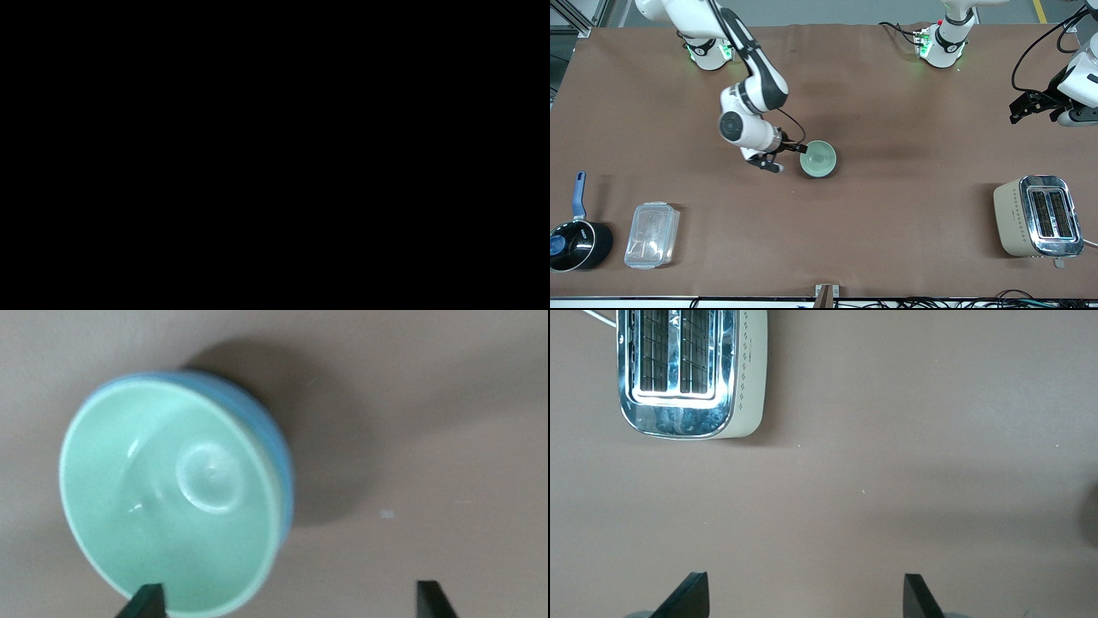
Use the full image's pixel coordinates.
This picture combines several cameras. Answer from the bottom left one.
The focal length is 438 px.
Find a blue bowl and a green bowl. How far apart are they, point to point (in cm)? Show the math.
Blue bowl: at (277, 447), depth: about 24.1 cm
Green bowl: at (170, 498), depth: about 27.7 cm
Gap in the image plane: about 8.0 cm
Depth gap = 27.7 - 24.1 = 3.6 cm
Straight-line distance = sqrt(gap in the image plane^2 + depth gap^2) = sqrt(8.0^2 + 3.6^2) = 8.8 cm
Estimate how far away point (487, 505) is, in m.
0.26
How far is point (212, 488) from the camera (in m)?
0.27
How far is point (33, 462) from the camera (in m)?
0.33
